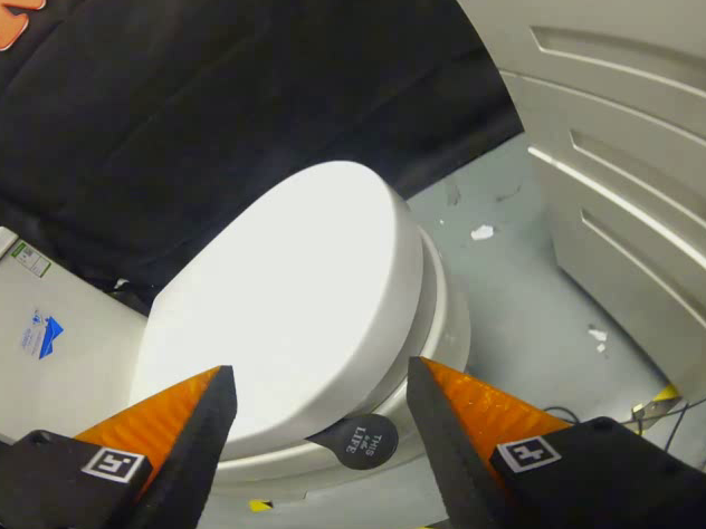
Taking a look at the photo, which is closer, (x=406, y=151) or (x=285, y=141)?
(x=285, y=141)

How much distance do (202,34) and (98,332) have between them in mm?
750

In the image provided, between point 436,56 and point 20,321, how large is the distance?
109.5 centimetres

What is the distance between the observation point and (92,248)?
0.995 m

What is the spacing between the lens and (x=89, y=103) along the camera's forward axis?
65.4 centimetres

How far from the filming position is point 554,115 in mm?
319

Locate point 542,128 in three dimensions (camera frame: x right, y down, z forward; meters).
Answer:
(0.229, -0.175, 0.363)

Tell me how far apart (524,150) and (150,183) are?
1060mm

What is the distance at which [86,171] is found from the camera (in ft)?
2.596

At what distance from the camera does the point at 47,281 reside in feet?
1.431

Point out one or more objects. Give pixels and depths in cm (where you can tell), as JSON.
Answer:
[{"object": "grey floor", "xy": [543, 301], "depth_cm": 65.8}, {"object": "bowl", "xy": [448, 329]}, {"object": "white panelled door", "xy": [666, 145]}, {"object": "white tank", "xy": [24, 335], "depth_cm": 34.8}]

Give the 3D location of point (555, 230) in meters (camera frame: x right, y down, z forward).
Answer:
(0.336, -0.055, 0.537)

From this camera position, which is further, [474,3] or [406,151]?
[406,151]

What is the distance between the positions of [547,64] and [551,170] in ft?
0.609

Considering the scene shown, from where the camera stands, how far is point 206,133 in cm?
81.8

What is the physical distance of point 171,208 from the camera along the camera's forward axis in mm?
964

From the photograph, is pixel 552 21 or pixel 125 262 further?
pixel 125 262

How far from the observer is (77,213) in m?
0.879
